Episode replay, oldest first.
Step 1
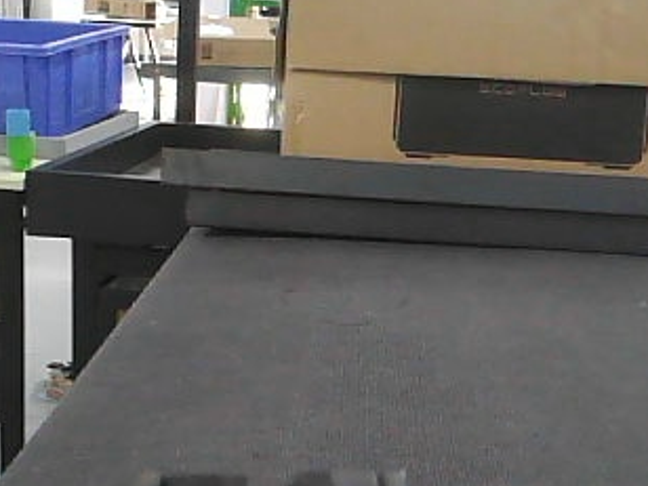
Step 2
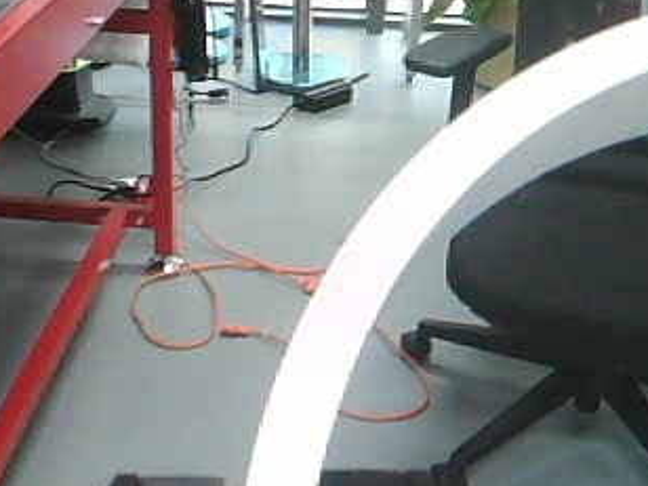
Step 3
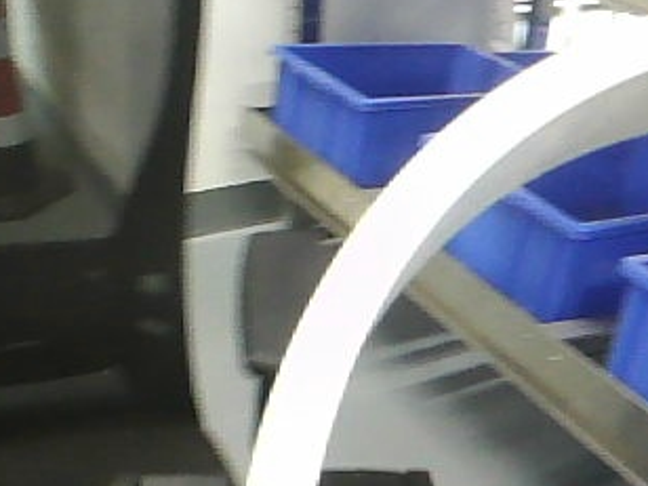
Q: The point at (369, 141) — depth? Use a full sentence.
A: From where the picture was taken, the point at (369, 141) is about 202.2 centimeters away.
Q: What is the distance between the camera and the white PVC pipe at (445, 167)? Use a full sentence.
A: From the viewpoint of this photo, the white PVC pipe at (445, 167) is 11.9 centimeters away.
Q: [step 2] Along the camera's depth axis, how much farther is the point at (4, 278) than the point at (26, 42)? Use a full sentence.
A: Subtracting the depth of the point at (26, 42) from that of the point at (4, 278) gives 108.4 centimeters.
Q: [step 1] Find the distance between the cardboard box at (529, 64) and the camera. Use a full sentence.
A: Relative to the camera, the cardboard box at (529, 64) sits at a depth of 108.4 centimeters.
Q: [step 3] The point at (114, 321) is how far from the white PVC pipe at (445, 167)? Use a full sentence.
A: In the real scene, the white PVC pipe at (445, 167) and the point at (114, 321) are separated by 97.7 centimeters, point to point.
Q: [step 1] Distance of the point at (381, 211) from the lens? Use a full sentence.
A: From the lens, the point at (381, 211) is about 109.4 centimeters away.
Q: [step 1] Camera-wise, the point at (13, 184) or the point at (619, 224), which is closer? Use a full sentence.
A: Of the point at (13, 184) and the point at (619, 224), the shallower in depth is the point at (619, 224).
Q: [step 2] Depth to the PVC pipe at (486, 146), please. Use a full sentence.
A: The distance between the lens and the PVC pipe at (486, 146) is 11.0 centimeters.
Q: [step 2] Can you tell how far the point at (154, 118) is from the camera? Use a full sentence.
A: From the lens, the point at (154, 118) is about 219.4 centimeters away.
